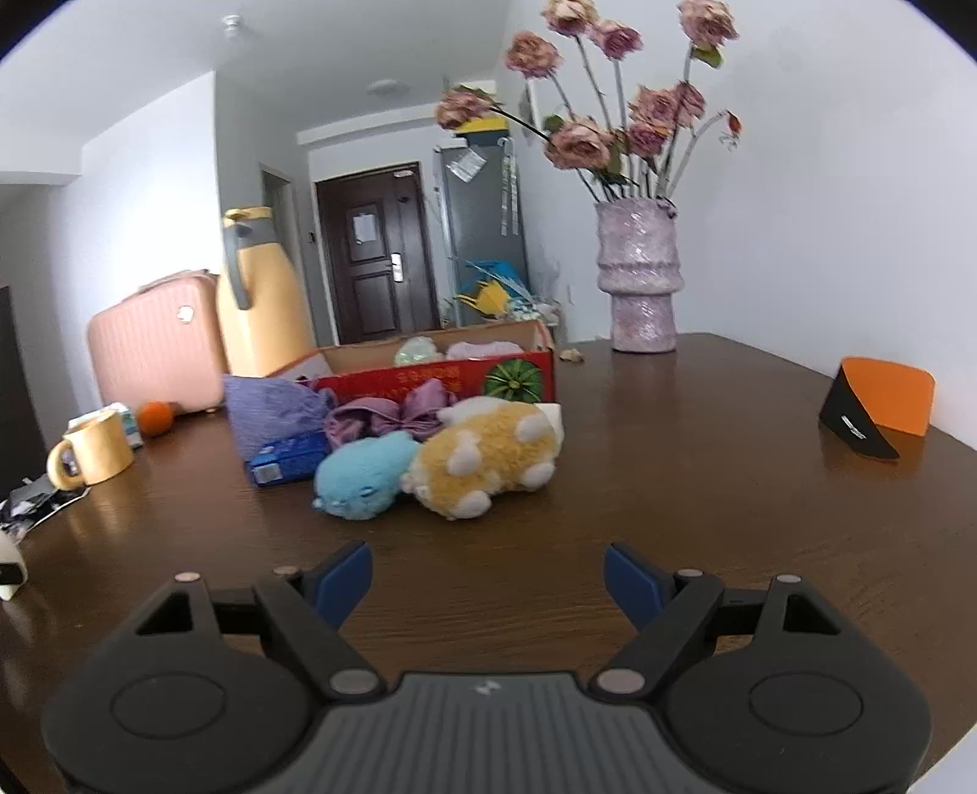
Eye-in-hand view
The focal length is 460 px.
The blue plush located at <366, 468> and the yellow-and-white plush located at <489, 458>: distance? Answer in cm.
8.7 centimetres or so.
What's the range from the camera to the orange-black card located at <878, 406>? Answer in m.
I'd estimate 0.313 metres.
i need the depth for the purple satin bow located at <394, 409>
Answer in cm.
39.8 centimetres from the camera.
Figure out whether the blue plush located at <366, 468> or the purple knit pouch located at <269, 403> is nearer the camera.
Going with the blue plush.
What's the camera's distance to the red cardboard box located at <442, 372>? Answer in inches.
Depth: 16.5 inches.
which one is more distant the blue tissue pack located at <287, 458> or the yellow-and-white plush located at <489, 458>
The blue tissue pack is more distant.
